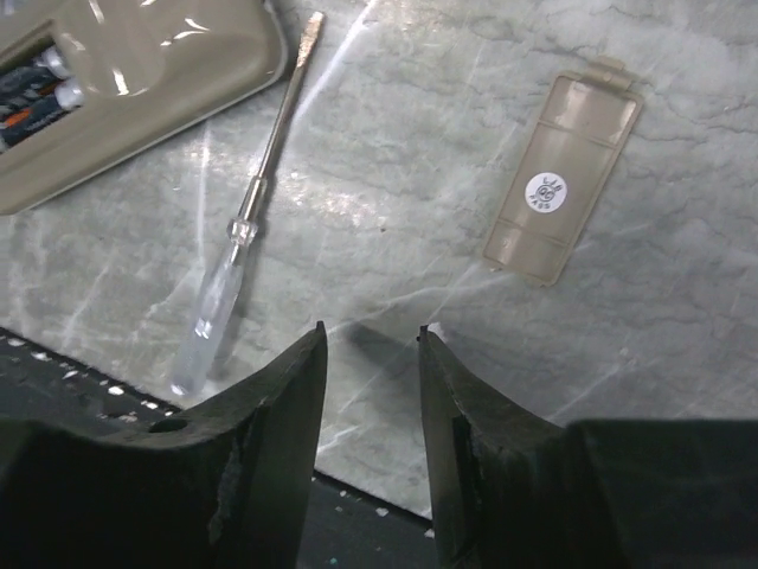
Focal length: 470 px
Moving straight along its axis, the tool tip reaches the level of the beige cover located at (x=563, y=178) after 1 inch.
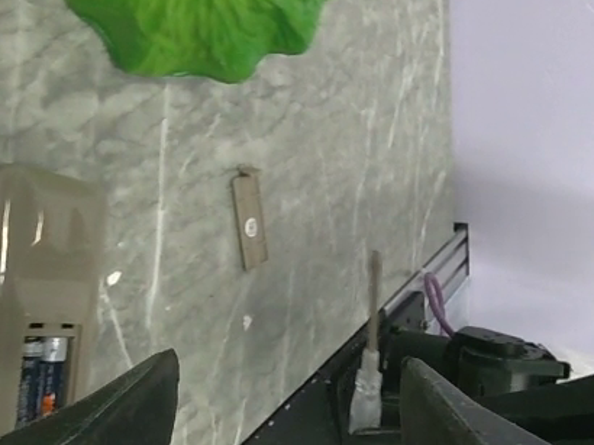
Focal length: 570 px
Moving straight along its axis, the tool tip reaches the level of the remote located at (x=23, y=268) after 2 inches.
